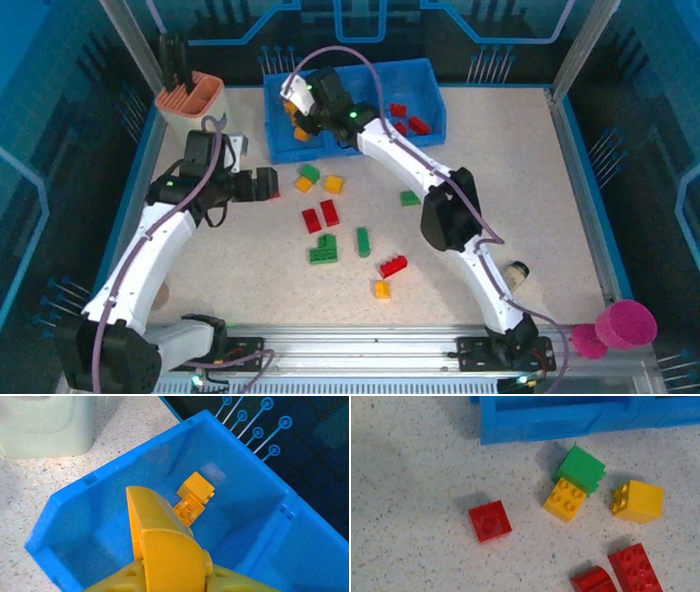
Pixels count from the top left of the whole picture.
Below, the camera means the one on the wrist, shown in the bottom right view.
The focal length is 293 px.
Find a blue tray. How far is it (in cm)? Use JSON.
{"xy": [551, 418], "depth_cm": 26.0}
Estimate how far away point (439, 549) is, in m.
0.274
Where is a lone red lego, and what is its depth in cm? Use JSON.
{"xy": [490, 520], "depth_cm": 26.5}
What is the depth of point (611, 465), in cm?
32.8
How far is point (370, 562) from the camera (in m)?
0.260
